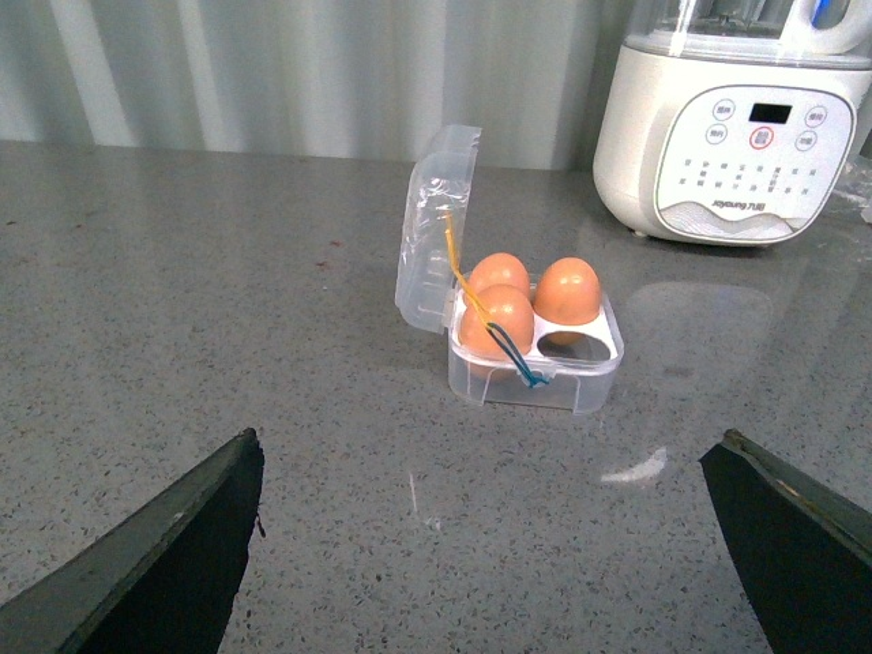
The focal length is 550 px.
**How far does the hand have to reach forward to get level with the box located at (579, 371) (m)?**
0.167

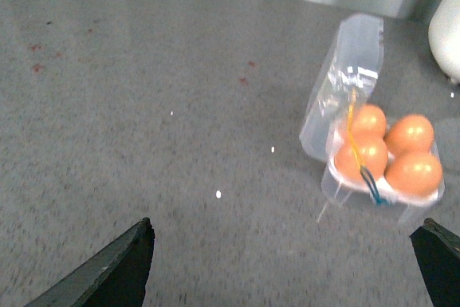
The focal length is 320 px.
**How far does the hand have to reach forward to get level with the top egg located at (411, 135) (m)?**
0.181

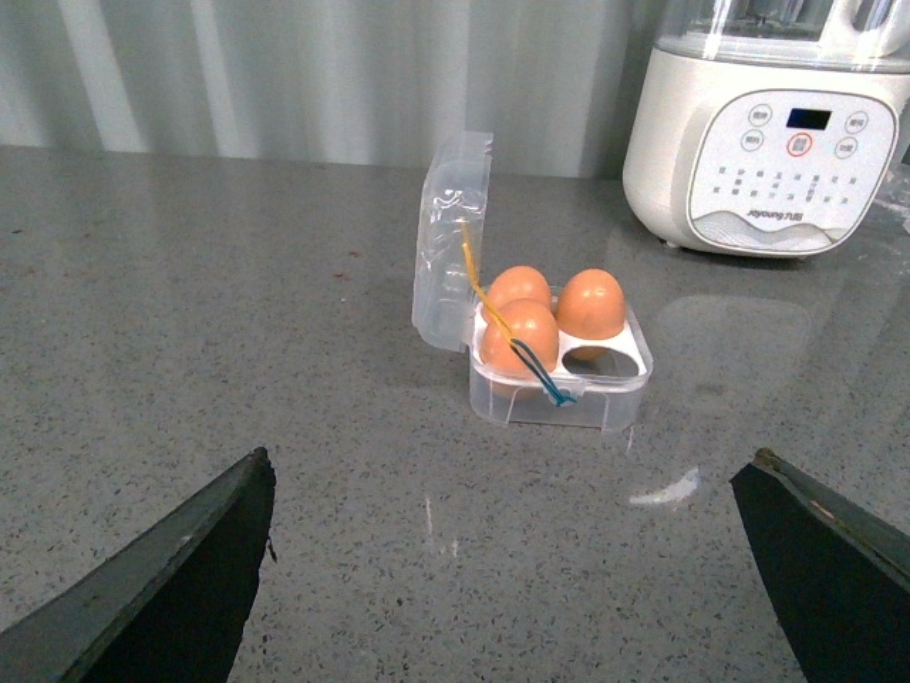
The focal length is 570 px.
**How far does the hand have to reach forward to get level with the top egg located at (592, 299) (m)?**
0.226

